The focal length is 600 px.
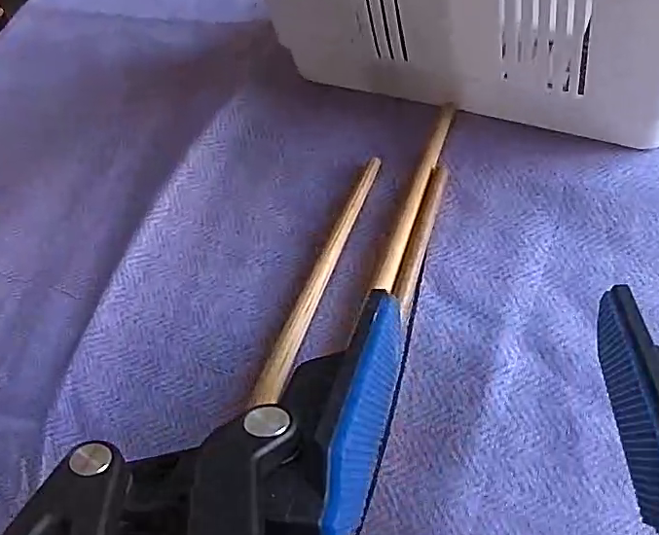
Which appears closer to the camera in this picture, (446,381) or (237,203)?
(446,381)

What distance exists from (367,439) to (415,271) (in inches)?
2.77

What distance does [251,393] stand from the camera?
0.151 metres

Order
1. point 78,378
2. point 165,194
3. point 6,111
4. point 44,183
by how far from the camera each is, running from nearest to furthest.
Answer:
point 78,378, point 165,194, point 44,183, point 6,111

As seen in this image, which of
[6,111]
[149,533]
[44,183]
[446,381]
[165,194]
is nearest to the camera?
[149,533]

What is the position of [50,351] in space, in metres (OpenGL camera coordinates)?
(-0.090, -0.029, -0.176)

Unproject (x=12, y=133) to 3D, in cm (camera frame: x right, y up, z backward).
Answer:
(-14.6, 5.1, -23.9)

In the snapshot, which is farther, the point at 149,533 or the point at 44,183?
the point at 44,183

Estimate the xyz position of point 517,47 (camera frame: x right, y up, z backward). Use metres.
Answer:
(0.048, 0.058, -0.144)

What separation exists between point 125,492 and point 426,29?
0.445 feet

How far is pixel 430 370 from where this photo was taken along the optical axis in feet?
0.474

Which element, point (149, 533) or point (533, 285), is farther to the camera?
point (533, 285)

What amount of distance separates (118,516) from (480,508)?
3.24 inches

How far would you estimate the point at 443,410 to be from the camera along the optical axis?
5.45 inches

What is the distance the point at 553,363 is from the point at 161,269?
115 mm

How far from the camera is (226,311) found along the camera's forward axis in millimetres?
167

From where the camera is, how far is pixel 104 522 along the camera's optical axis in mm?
71

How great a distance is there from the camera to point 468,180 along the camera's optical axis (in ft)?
0.550

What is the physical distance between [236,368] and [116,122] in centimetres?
11.9

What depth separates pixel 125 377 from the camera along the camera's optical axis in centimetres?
16.5

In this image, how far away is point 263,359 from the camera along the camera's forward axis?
0.158 metres

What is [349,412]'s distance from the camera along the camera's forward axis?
90 mm

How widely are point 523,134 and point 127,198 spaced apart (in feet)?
0.438
